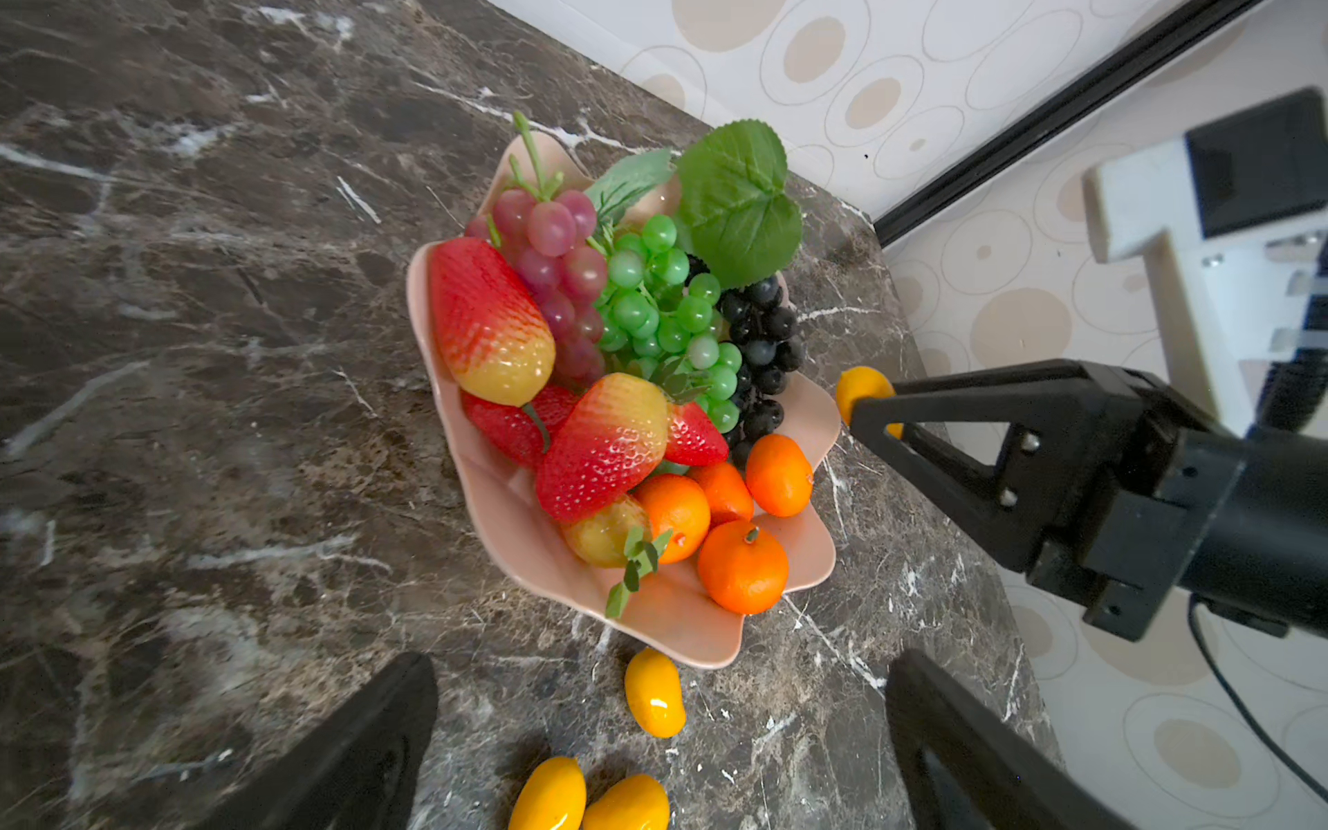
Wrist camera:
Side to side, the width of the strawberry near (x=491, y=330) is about 0.037 m.
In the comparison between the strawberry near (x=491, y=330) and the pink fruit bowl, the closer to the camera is the strawberry.
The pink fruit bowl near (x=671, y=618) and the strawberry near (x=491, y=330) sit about 0.132 m from each other.
